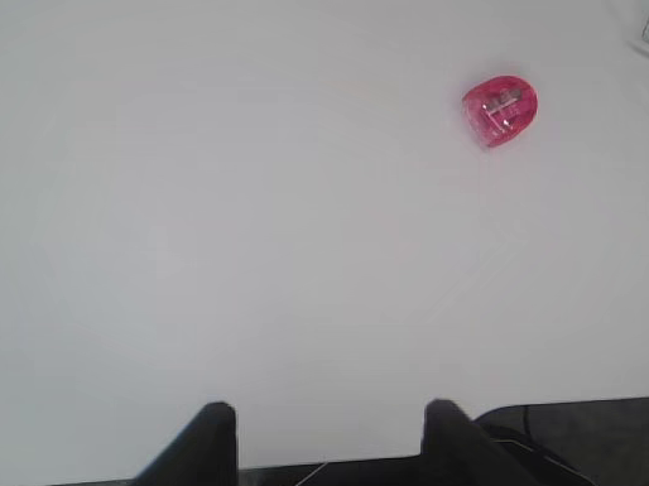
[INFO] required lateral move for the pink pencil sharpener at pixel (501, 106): right
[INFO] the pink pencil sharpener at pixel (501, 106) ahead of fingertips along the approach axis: 28 centimetres
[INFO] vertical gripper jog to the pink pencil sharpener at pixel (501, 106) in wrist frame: 4 centimetres up
